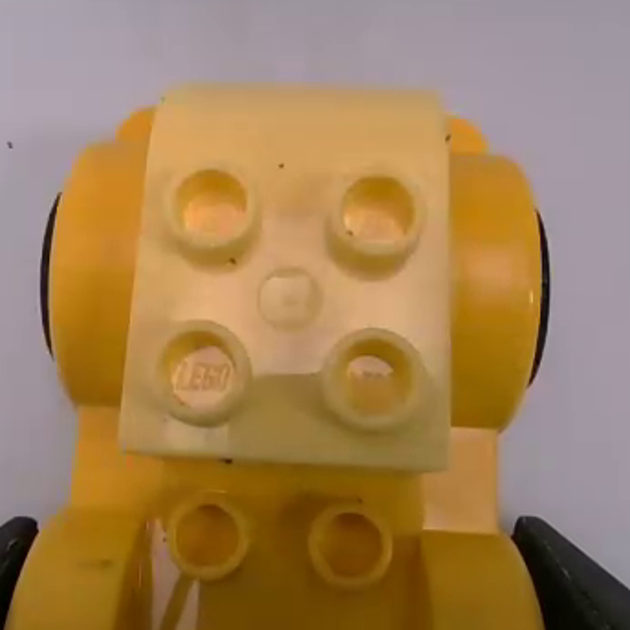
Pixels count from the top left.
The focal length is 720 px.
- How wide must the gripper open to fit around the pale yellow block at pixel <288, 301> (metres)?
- 0.031 m
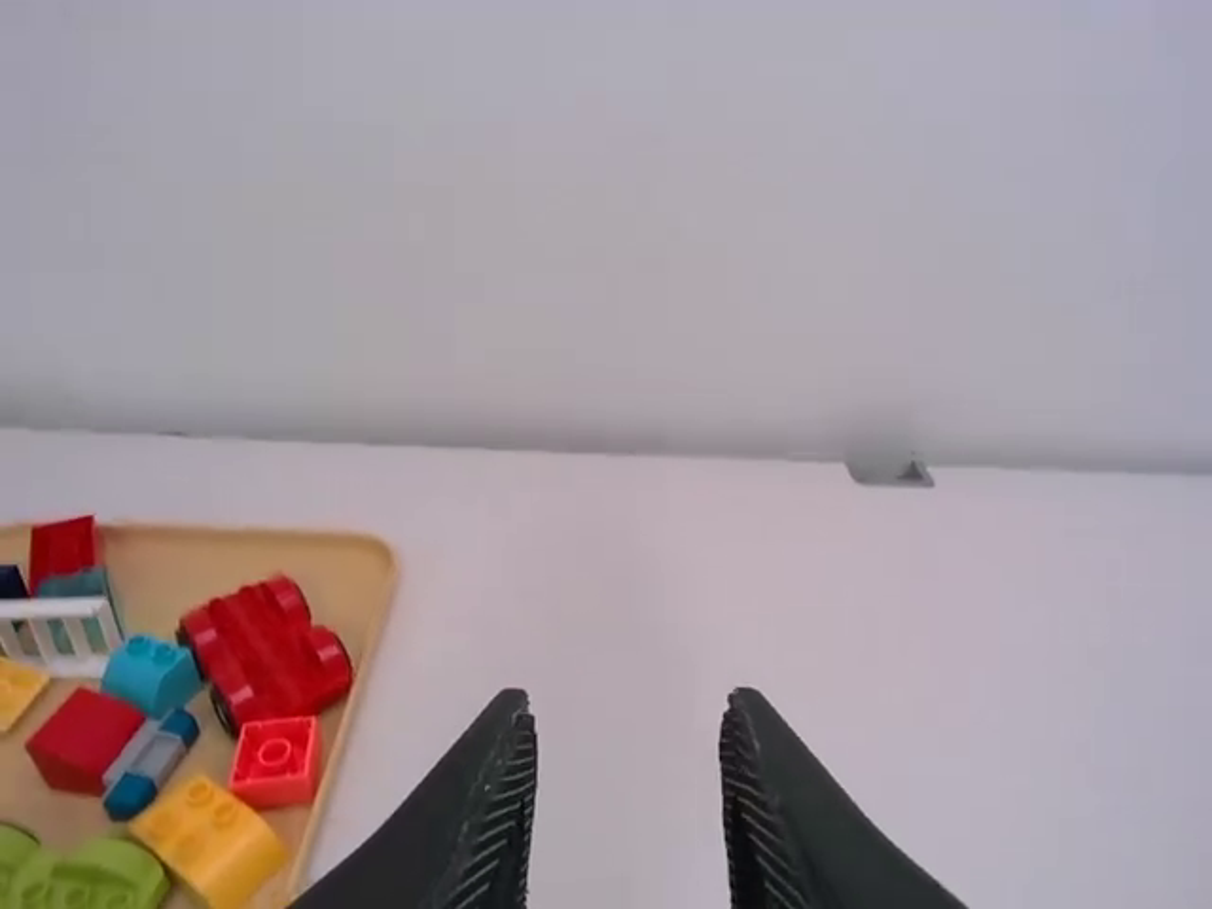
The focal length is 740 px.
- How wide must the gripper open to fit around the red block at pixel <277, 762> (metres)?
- 0.036 m
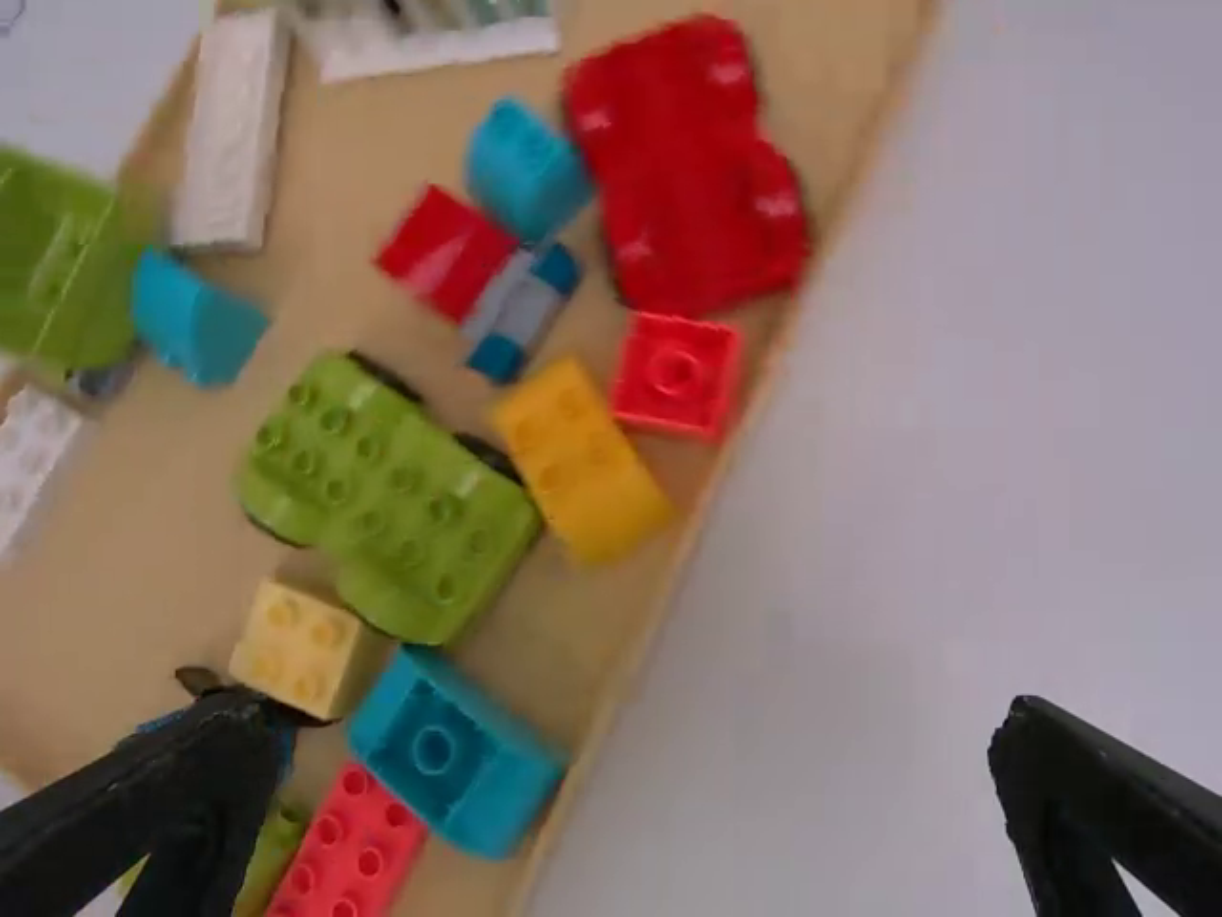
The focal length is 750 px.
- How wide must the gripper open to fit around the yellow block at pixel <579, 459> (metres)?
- 0.032 m
